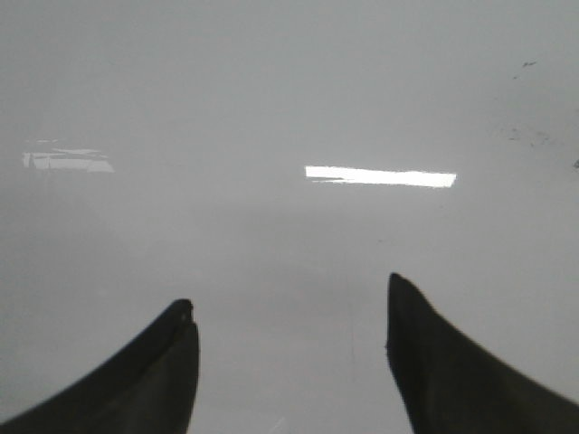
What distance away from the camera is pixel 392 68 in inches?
14.18

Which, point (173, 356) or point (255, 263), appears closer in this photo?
point (173, 356)

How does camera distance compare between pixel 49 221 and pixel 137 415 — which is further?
pixel 49 221

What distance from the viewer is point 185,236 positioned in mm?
378

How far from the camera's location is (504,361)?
34.3 cm

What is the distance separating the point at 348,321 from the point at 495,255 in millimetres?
127

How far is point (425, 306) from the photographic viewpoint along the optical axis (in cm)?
10.5

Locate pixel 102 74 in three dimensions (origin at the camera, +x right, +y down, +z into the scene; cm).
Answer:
(-15.6, -11.2, 38.2)

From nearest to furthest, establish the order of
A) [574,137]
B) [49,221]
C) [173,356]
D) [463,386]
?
[463,386] < [173,356] < [574,137] < [49,221]

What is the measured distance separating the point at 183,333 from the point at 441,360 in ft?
0.197

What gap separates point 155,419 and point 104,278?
0.326m

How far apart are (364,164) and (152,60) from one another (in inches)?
7.77

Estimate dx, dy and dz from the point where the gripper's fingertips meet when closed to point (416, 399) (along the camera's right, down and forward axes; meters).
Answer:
(0.028, 0.014, -0.010)

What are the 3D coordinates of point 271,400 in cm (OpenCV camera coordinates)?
(-1.2, 16.2, 37.5)

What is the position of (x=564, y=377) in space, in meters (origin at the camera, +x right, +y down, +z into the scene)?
(0.218, 0.134, 0.352)

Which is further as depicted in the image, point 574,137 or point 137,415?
point 574,137

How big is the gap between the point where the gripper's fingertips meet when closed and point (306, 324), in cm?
26.1

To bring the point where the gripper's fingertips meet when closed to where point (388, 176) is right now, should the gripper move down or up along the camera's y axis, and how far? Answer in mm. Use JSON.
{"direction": "up", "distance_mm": 56}

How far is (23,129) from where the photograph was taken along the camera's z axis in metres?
0.396

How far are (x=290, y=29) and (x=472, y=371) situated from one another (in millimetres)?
339

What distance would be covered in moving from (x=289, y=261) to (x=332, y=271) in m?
0.036

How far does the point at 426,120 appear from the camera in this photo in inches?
14.11

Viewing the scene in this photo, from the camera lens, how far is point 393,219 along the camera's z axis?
36.1 cm

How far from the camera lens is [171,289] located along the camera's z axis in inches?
15.03

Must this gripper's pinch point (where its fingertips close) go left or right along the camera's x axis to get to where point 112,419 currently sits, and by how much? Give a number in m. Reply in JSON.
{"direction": "left", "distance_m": 0.031}

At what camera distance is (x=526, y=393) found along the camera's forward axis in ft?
0.229

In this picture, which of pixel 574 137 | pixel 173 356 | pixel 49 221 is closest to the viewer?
pixel 173 356
